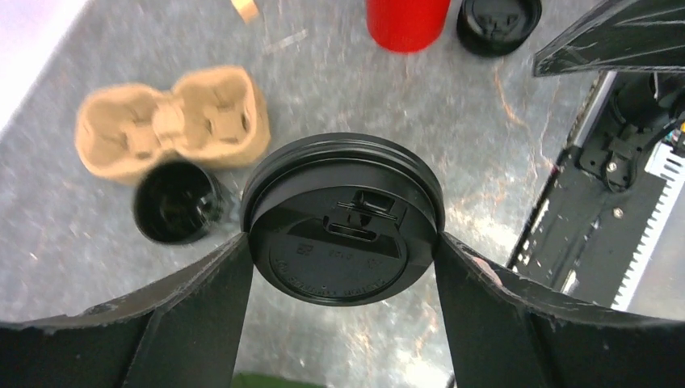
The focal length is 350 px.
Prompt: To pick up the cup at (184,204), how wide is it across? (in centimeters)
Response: 9.4 cm.

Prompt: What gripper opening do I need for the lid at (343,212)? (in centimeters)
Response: 8.0 cm.

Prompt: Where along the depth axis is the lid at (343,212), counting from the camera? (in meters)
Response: 0.127 m.

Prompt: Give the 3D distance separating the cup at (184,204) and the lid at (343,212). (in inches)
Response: 13.7 in.

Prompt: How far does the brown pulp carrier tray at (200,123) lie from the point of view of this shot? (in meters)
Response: 0.421 m.

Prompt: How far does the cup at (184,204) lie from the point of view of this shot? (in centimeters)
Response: 41.6 cm.

